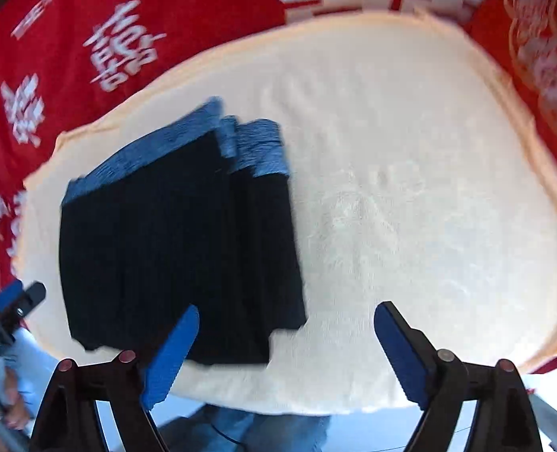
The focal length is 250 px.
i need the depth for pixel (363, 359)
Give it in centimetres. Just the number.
19.9
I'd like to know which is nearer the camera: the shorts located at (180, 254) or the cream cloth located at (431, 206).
shorts
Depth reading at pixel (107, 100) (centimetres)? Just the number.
35.2
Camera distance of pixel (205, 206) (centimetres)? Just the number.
16.6
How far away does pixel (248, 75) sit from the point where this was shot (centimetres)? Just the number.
28.3
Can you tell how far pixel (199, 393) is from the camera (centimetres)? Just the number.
24.8
